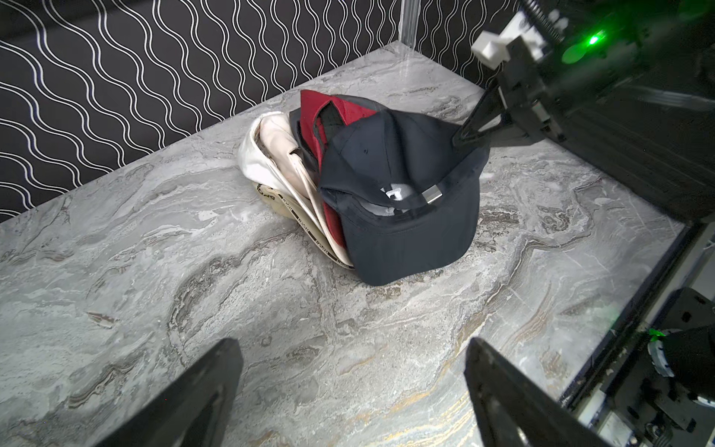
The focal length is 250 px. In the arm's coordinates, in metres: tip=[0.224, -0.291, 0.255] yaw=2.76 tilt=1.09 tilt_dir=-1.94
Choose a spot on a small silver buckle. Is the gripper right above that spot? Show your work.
Small silver buckle: pixel (432, 194)
Where the gripper would land: (357, 386)
Offset right in the image ≈ 0.090 m
Offset up in the image ≈ 0.166 m
Image right, in the arm's axes = (cos(yaw), sin(yaw)) = (cos(2.76), sin(2.76)) = (-0.928, 0.372)
Image up, in the arm's axes = (-sin(yaw), cos(yaw)) = (-0.372, -0.928)
Move = offset right × image right + offset up × image up = 0.090 × (-0.928, 0.372) + 0.166 × (-0.372, -0.928) = (-0.145, -0.121) m
Target = tip + move = (0.224, -0.291) + (-0.145, -0.121) = (0.079, -0.412) m
Length of the move = √((-0.145)² + (-0.121)²) = 0.189 m
Lined up (within 0.02 m)? 0.189 ≥ 0.02, so no
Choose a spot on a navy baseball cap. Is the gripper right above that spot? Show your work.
Navy baseball cap: pixel (406, 231)
Where the gripper would land: (357, 386)
Offset right in the image ≈ 0.058 m
Offset up in the image ≈ 0.132 m
Image right, in the arm's axes = (cos(yaw), sin(yaw)) = (cos(2.76), sin(2.76)) = (-0.928, 0.372)
Image up, in the arm's axes = (-sin(yaw), cos(yaw)) = (-0.372, -0.928)
Move = offset right × image right + offset up × image up = 0.058 × (-0.928, 0.372) + 0.132 × (-0.372, -0.928) = (-0.103, -0.101) m
Target = tip + move = (0.224, -0.291) + (-0.103, -0.101) = (0.121, -0.392) m
Length of the move = √((-0.103)² + (-0.101)²) = 0.144 m
Lined up (within 0.02 m)? 0.144 ≥ 0.02, so no
